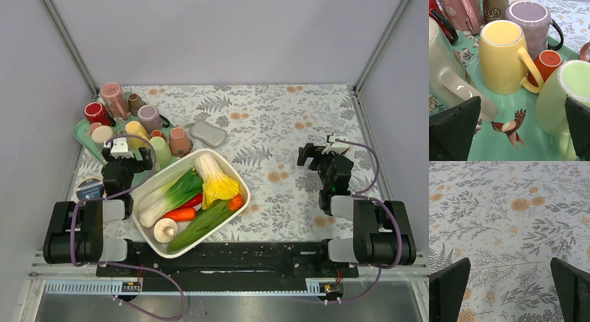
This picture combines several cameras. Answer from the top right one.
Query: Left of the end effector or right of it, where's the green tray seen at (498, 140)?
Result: left
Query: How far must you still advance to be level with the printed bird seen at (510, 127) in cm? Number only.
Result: 0.8
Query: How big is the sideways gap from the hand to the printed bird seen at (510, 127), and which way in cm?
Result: 1.9 left
